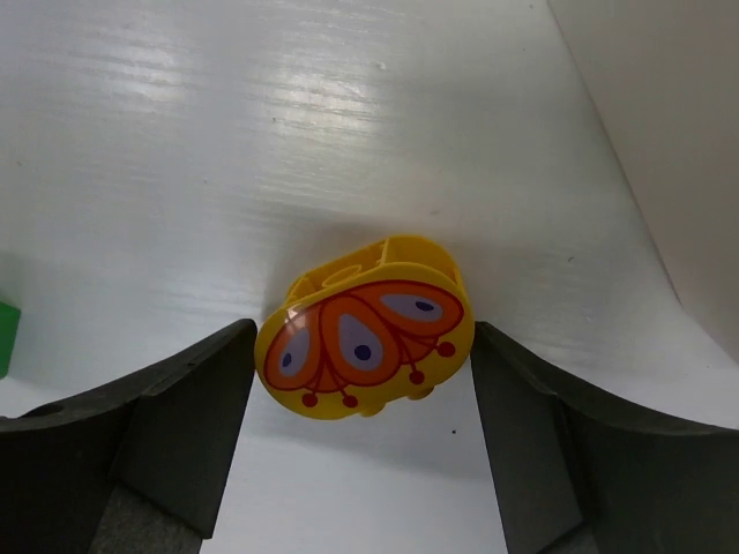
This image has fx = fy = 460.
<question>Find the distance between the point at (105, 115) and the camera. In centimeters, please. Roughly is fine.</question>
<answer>14 cm</answer>
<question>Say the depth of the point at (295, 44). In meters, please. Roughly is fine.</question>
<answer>0.13 m</answer>
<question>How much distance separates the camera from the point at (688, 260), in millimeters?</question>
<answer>137 mm</answer>
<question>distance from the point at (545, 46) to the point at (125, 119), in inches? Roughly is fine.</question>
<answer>5 in</answer>
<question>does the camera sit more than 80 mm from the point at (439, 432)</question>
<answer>Yes</answer>
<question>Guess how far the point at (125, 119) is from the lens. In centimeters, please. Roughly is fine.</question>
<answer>14 cm</answer>
